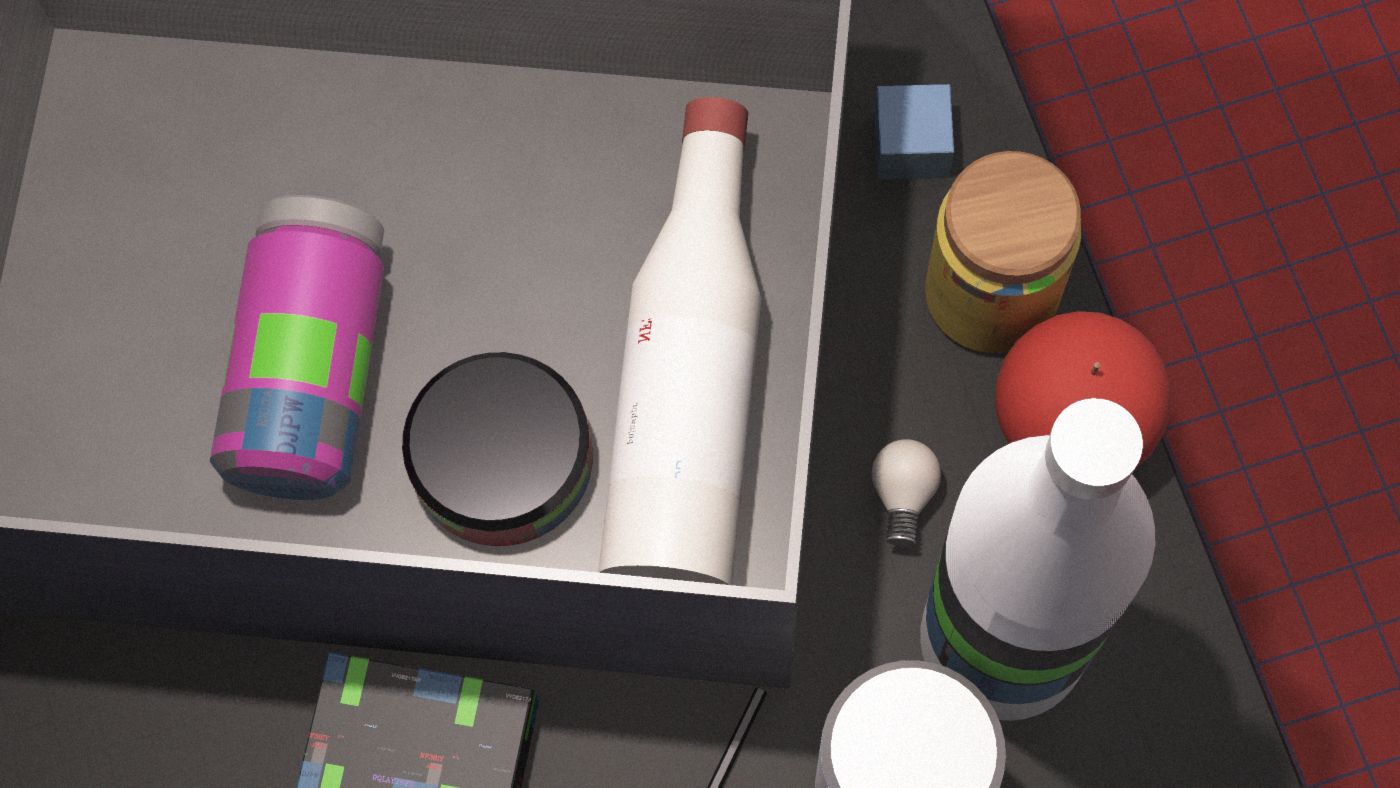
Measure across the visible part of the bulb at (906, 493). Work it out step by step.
Physical span ~ 4.8 cm
Opposite edges: (906, 439), (906, 545)
Span in the image = 545 - 439 = 106 px
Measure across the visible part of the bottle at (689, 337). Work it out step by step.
Physical span ~ 5.9 cm
Opposite edges: (627, 331), (756, 345)
Span in the image = sqrt((756 - 627)**2 + (345 - 331)**2) = 130 px
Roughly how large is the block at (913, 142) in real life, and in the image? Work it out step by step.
Physical span ~ 4.4 cm
Opposite edges: (912, 85), (915, 177)
Span in the image = sqrt((915 - 912)**2 + (177 - 85)**2) = 92 px
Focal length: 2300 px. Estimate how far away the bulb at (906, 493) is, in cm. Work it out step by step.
Distance = focal length * physical span / span in the image = 2300 * 4.8 / 106 = 104.2 cm
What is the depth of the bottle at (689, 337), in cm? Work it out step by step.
Distance = focal length * physical span / span in the image = 2300 * 5.9 / 130 = 104.4 cm
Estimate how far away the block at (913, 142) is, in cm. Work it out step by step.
Distance = focal length * physical span / span in the image = 2300 * 4.4 / 92 = 110.0 cm
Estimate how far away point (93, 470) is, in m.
1.07
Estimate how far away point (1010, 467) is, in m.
0.84
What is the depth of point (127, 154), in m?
1.12
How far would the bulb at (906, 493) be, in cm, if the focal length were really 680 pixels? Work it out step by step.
Distance = focal length * physical span / span in the image = 680 * 4.8 / 106 = 30.8 cm
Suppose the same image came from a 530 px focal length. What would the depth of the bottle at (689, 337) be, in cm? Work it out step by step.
Distance = focal length * physical span / span in the image = 530 * 5.9 / 130 = 24.1 cm
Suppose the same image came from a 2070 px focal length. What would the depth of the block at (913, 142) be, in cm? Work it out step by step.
Distance = focal length * physical span / span in the image = 2070 * 4.4 / 92 = 99.0 cm
